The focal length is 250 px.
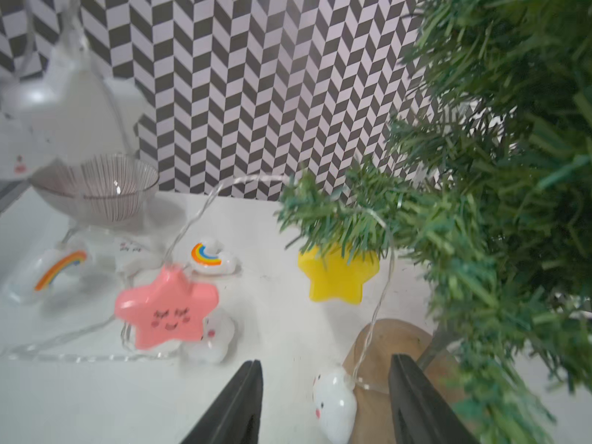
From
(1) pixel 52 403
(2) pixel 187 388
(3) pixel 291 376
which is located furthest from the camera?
(3) pixel 291 376

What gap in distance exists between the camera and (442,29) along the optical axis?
124 mm

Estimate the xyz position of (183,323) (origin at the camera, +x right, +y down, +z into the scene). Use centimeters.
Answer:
(-8.4, 7.0, 18.4)

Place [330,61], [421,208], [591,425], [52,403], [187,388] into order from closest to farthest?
[187,388]
[421,208]
[52,403]
[591,425]
[330,61]

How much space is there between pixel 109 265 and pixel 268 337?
0.607ft

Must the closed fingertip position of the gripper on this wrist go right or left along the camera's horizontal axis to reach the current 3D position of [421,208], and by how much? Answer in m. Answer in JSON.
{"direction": "right", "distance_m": 0.066}

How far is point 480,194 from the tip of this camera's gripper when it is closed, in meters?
0.117

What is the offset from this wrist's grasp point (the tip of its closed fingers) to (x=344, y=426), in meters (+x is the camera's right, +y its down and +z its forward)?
(0.036, 0.093, 0.092)

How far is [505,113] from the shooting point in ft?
0.387

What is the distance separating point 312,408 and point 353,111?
20.08 inches

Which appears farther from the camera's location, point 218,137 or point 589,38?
point 218,137

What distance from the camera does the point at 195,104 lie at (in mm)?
441

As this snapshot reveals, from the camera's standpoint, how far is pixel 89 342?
0.203 metres

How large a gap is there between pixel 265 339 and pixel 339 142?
1.453 ft

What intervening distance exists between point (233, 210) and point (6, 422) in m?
0.322

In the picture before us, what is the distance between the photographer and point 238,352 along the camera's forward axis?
0.773ft

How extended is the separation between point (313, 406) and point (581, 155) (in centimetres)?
23.4

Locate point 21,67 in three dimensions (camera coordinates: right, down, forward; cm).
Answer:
(-38.5, -20.1, 35.4)

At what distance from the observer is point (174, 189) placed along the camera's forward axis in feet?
1.638

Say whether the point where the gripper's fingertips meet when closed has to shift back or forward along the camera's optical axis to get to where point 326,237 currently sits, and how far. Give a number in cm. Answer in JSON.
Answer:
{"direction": "forward", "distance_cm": 3.9}

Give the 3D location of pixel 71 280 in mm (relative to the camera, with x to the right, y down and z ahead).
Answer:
(-221, 54, 245)

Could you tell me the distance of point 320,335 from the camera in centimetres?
28.0

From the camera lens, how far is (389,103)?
56.3 cm

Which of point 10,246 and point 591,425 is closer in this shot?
point 10,246

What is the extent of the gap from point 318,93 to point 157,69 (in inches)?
11.12

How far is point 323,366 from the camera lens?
250 millimetres
